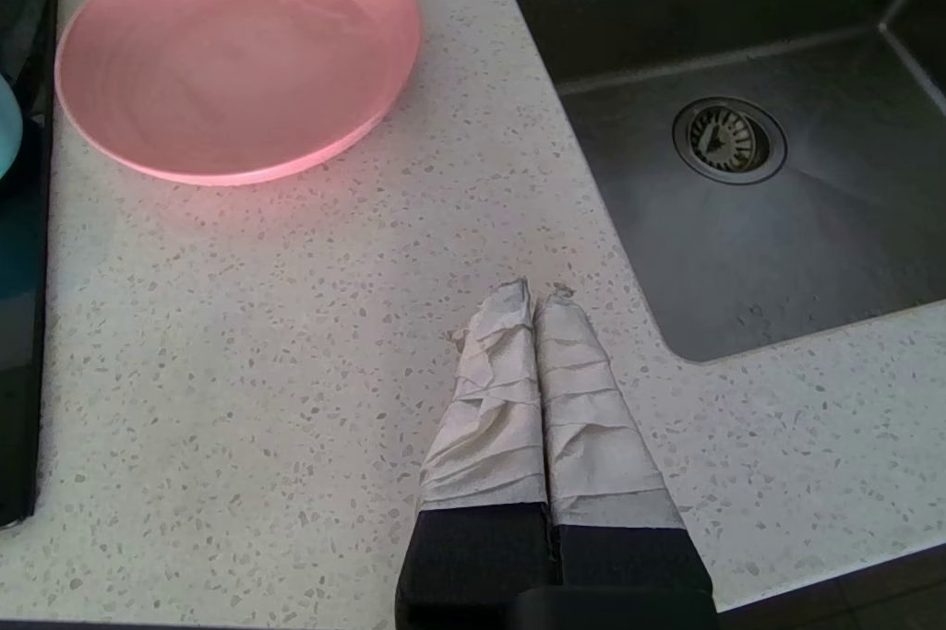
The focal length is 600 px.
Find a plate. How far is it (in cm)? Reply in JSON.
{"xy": [234, 75], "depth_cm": 36.4}
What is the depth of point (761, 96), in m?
0.651
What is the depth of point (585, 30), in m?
0.607
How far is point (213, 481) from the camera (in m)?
0.257
